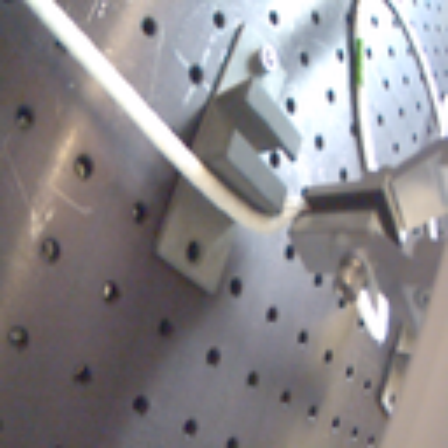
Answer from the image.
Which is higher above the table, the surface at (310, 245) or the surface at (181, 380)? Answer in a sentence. Of the surface at (310, 245) and the surface at (181, 380), the surface at (310, 245) is higher.
